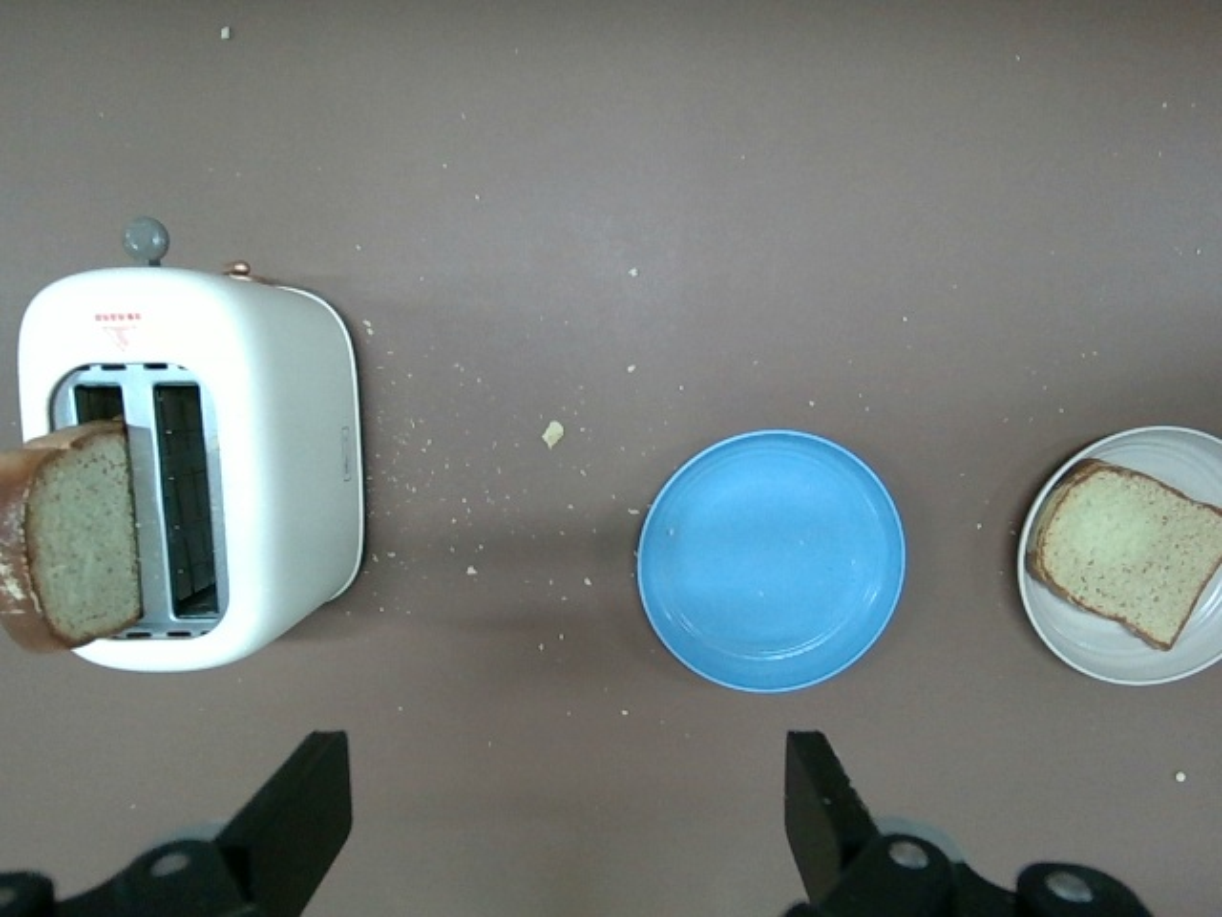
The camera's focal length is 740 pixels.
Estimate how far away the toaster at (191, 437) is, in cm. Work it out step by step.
True span ~ 21.3 cm
Edges: (179, 270), (208, 666)
Span in the image = sqrt((208 - 179)**2 + (666 - 270)**2) = 397 px
Distance from the camera = focal length * true span / span in the image = 740 * 21.3 / 397 = 39.7 cm
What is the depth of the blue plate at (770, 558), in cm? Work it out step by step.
True span ~ 19.7 cm
Edges: (638, 560), (904, 560)
Span in the image = 904 - 638 = 266 px
Distance from the camera = focal length * true span / span in the image = 740 * 19.7 / 266 = 54.8 cm
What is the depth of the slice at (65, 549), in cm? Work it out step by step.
True span ~ 10.4 cm
Edges: (57, 431), (73, 647)
Span in the image = sqrt((73 - 57)**2 + (647 - 431)**2) = 217 px
Distance from the camera = focal length * true span / span in the image = 740 * 10.4 / 217 = 35.5 cm
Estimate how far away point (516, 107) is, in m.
0.523
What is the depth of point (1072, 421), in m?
0.560
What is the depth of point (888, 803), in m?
0.597
